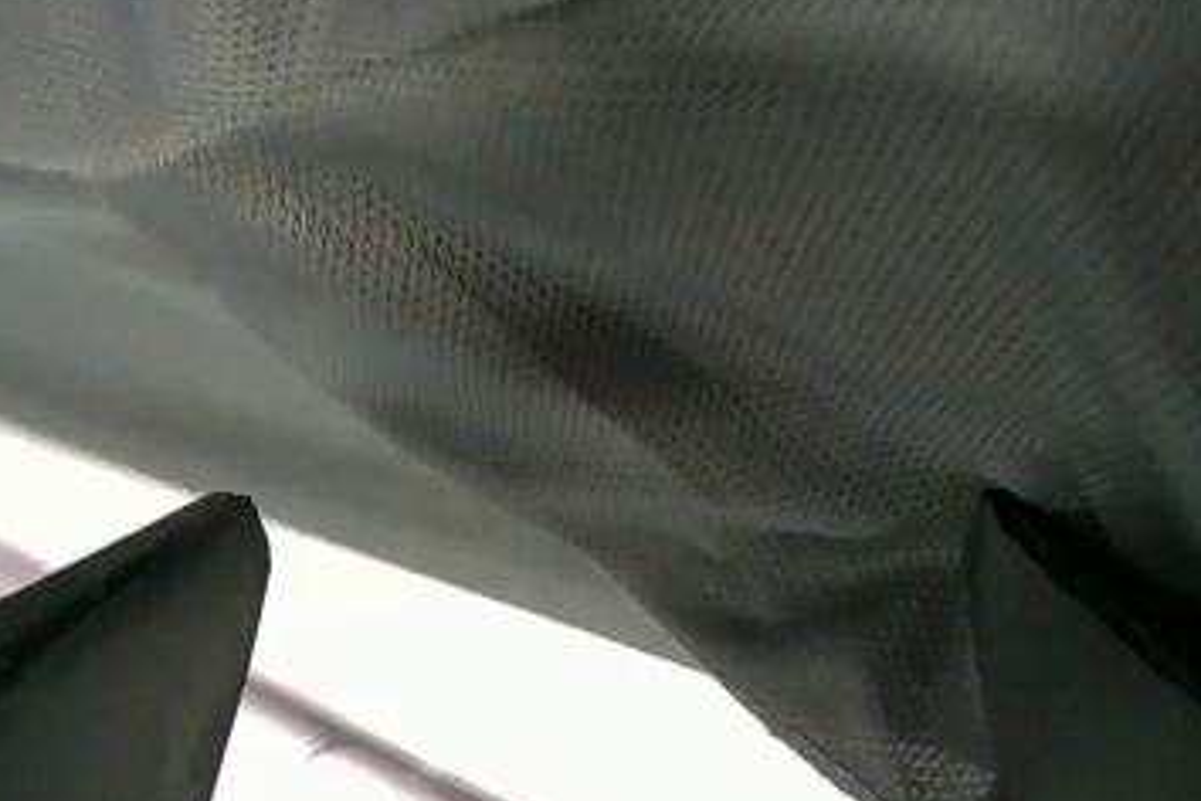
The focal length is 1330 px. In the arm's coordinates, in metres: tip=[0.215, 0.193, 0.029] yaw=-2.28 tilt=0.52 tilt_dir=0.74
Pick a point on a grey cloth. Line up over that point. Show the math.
Grey cloth: at (608, 76)
Where the gripper would land: (660, 466)
Gap right in the picture ~ -0.008 m
Gap up in the picture ~ 0.047 m
Picture right, in the arm's axes = (cos(yaw), sin(yaw)) = (cos(-2.28), sin(-2.28)) = (-0.651, -0.759)
Picture up, in the arm's axes = (-sin(yaw), cos(yaw)) = (0.759, -0.651)
Move = gap right * picture right + gap up * picture up = -0.008 * (-0.651, -0.759) + 0.047 * (0.759, -0.651) = (0.041, -0.025) m
Goal = tip + move = (0.215, 0.193) + (0.041, -0.025) = (0.256, 0.168) m
Distance to move = sqrt(0.041**2 + (-0.025)**2) = 0.048 m
Lined up to begin with (within 0.02 m)? 0.048 >= 0.02, so no
